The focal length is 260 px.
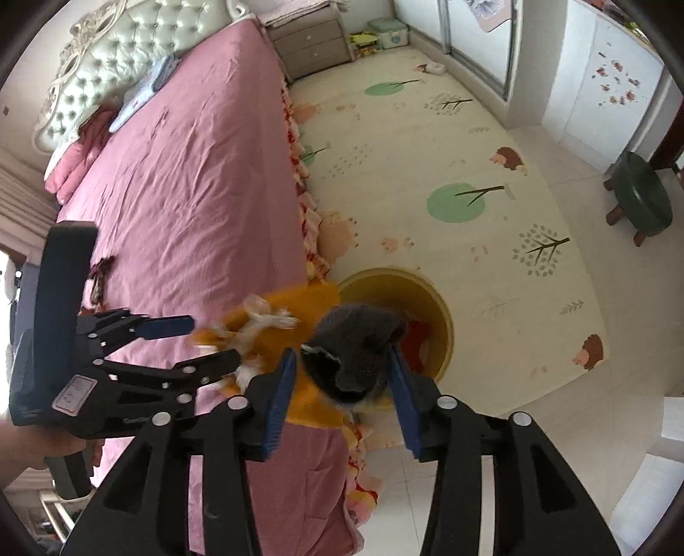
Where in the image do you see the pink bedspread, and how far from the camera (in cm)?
(193,180), 39.6 cm

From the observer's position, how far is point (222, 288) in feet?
1.05

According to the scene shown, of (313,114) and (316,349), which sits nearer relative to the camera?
(316,349)

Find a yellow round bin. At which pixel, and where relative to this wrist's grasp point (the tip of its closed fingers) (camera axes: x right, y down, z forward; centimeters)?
(440, 317), offset (19.6, 2.2, 35.8)

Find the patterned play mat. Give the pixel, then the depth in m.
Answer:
(428, 150), 0.857 m

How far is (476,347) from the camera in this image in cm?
66.1

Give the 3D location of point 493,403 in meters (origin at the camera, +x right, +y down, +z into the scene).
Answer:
(0.439, 0.331, 0.604)

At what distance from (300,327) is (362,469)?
0.47 m

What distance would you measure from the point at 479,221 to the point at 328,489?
0.82 meters

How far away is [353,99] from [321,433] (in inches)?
52.17

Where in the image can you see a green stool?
(641, 197)

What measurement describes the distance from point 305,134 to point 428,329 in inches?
38.08

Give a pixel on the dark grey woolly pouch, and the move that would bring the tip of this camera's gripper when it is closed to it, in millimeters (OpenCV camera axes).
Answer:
(355, 347), offset (6, -8, -4)

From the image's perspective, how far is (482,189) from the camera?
762 mm

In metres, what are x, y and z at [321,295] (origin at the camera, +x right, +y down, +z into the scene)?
(-0.017, 0.008, 0.237)

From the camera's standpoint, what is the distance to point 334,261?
2.751 feet

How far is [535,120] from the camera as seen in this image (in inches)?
28.74

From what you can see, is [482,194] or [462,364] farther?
[482,194]

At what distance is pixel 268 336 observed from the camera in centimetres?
19.9

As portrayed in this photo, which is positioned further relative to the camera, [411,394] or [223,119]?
[223,119]

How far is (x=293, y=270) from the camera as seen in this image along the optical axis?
47.4 centimetres

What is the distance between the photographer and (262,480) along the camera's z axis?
0.778ft
